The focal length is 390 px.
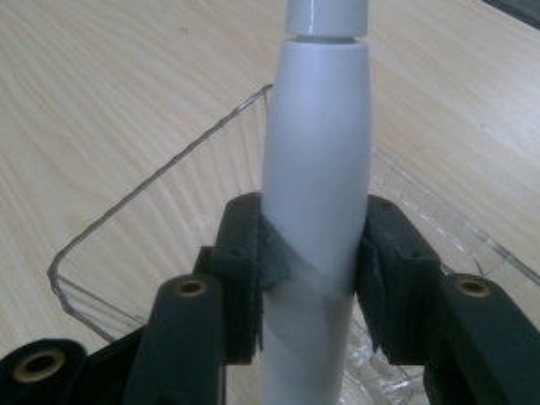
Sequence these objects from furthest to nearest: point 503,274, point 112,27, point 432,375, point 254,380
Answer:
1. point 112,27
2. point 503,274
3. point 254,380
4. point 432,375

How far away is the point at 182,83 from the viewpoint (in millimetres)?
285

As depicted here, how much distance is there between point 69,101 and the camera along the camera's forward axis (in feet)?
0.914

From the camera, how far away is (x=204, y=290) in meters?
0.069

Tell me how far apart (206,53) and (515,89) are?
0.227m

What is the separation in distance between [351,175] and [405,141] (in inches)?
7.48

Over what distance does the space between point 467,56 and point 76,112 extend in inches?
11.35

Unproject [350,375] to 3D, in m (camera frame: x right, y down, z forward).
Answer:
(0.038, 0.083, 0.188)

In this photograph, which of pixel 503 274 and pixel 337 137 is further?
pixel 503 274

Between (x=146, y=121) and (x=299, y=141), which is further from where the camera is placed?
(x=146, y=121)

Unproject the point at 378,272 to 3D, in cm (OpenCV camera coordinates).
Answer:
(2.3, 1.5, 8.2)

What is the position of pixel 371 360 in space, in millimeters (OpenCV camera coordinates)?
(49, 77, 190)

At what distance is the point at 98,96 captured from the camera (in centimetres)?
28.1

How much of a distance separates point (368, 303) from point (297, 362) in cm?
2.5

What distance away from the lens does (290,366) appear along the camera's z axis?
0.325 ft

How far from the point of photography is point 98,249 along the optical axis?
22.3 centimetres

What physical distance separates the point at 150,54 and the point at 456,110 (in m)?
0.228

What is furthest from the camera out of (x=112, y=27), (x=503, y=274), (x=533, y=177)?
(x=112, y=27)

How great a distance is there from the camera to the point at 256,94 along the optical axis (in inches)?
10.26

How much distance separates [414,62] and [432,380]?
269 mm

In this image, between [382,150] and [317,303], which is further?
[382,150]

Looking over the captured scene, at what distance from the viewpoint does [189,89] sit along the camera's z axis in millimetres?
282

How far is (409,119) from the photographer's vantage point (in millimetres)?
264
